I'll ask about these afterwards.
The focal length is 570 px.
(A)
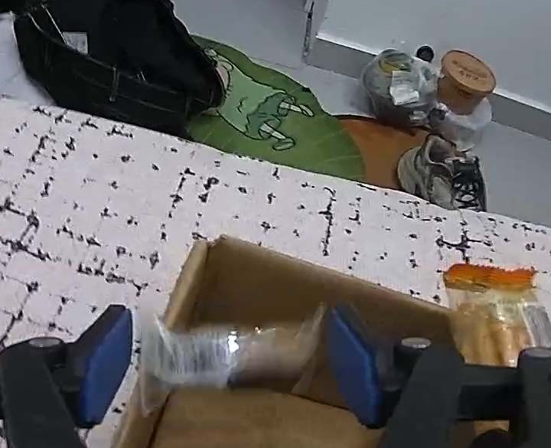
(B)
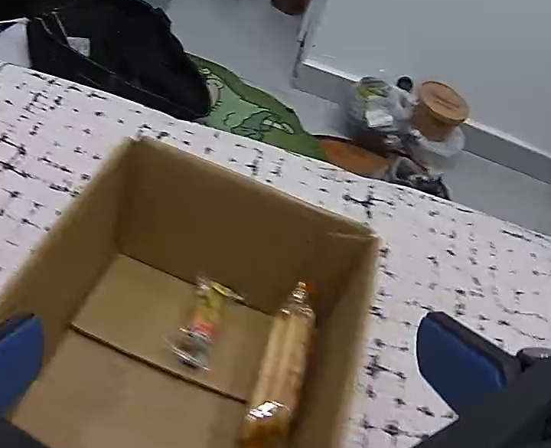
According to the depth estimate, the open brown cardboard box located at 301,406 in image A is 28.6 cm from the camera.
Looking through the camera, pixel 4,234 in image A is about 31.4 cm away.
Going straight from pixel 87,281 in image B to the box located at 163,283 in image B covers 5.4 cm.
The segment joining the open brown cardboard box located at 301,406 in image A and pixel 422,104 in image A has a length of 102.0 cm.
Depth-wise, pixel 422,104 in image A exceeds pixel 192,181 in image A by 82.5 cm.
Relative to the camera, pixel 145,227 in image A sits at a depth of 34.1 cm.
